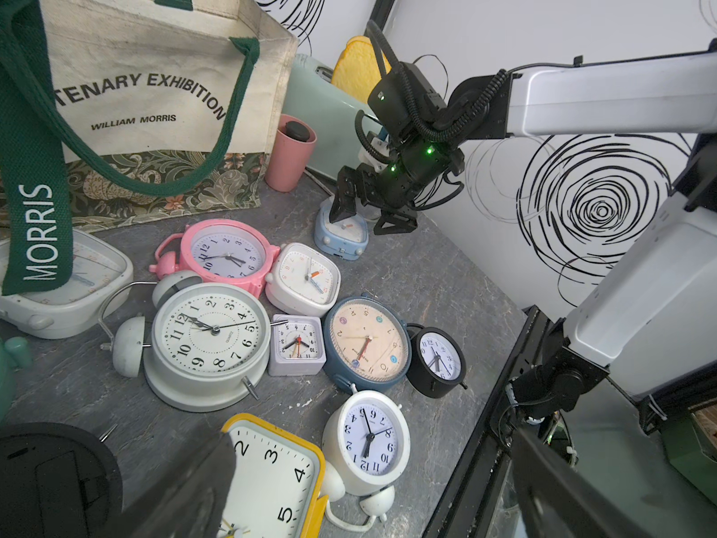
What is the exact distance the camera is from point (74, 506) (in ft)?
0.628

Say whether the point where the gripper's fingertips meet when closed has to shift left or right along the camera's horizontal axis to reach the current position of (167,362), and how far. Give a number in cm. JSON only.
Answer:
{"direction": "left", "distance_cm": 16.5}

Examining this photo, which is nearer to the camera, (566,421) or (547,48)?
(566,421)

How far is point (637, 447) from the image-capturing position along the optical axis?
53.9cm

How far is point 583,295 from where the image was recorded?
642 mm

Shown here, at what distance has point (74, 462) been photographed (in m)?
0.203

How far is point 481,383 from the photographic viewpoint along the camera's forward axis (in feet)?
1.560

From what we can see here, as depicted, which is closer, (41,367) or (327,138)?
(41,367)

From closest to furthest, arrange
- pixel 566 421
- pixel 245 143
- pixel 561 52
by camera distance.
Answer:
1. pixel 245 143
2. pixel 566 421
3. pixel 561 52

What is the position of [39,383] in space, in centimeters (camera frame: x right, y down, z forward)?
(-26.4, 8.9, 26.1)

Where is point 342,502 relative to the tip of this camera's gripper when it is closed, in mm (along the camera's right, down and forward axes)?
(-20, 163, 200)

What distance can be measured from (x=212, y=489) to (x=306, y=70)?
1.982 ft

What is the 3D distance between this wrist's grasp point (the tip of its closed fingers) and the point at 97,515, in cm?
21.4

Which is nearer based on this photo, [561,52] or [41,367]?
[41,367]

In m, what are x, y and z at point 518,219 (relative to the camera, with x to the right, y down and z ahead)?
(0.375, -0.109, 0.685)

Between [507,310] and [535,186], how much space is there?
263 mm

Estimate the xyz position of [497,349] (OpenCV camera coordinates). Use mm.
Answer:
(259, 141, 547)

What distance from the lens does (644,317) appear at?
1.058 ft

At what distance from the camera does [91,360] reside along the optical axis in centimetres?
28.6

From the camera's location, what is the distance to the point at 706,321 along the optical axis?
52.7cm

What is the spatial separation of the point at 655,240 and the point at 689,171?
68 mm

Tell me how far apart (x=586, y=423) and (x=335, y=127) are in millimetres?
688

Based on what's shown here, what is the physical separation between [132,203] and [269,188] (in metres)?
0.214

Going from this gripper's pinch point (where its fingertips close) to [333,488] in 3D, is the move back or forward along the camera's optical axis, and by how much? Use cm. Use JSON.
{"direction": "forward", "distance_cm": 18.1}

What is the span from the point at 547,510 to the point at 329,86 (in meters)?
0.609

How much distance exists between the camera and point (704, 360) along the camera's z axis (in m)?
0.543

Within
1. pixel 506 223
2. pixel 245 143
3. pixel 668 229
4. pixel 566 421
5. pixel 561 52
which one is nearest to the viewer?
pixel 668 229
